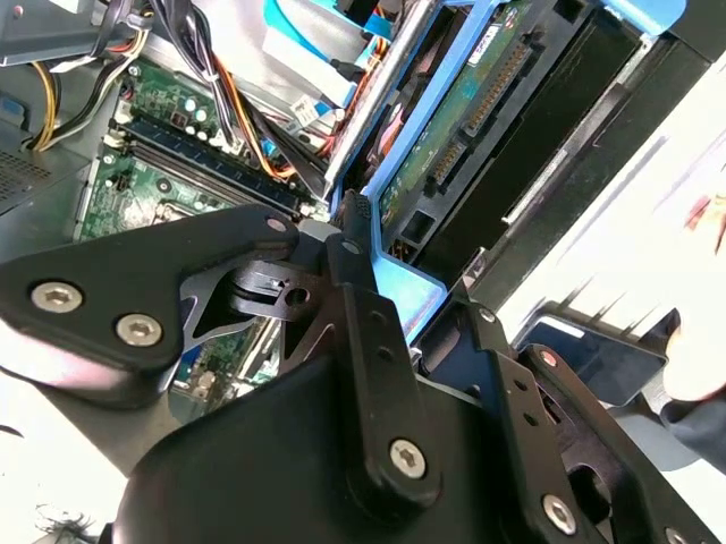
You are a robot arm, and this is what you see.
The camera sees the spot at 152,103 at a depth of 32.2 cm.
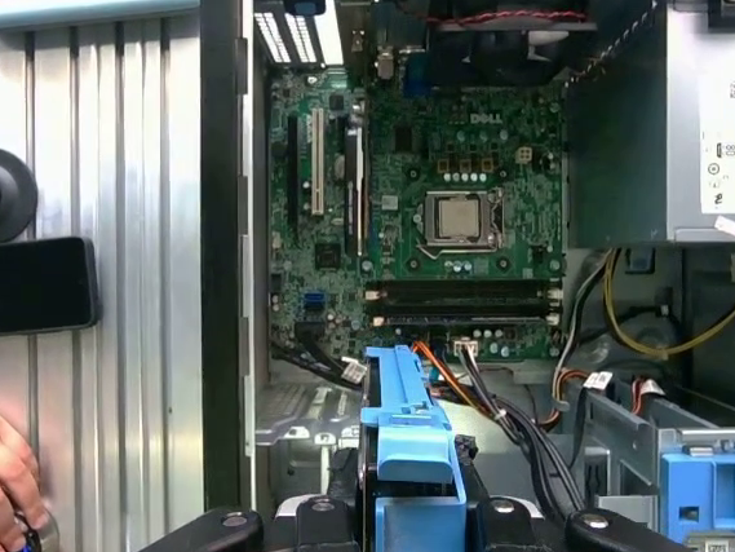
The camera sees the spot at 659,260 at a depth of 43.3 cm.
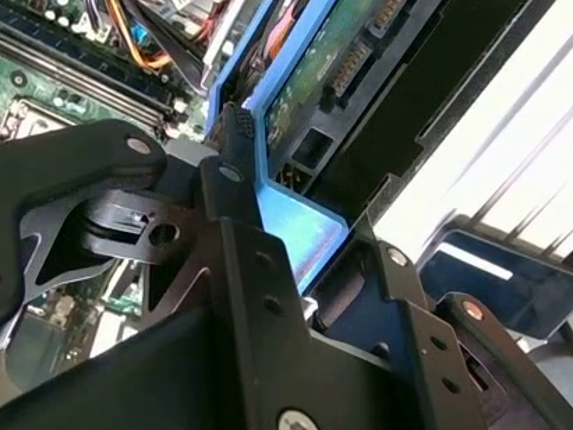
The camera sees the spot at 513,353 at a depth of 11.3 cm.
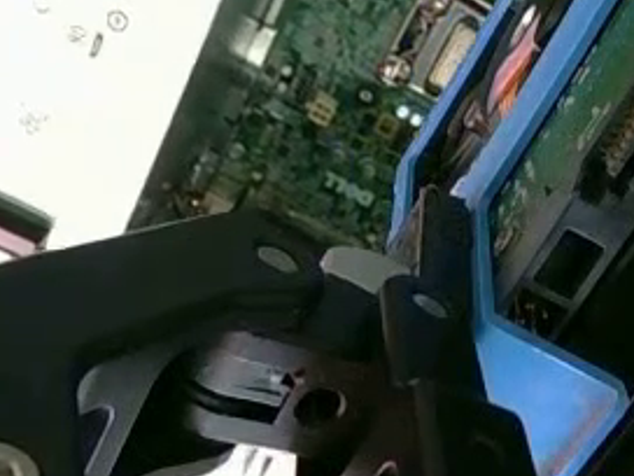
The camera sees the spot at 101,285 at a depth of 9.5 cm.
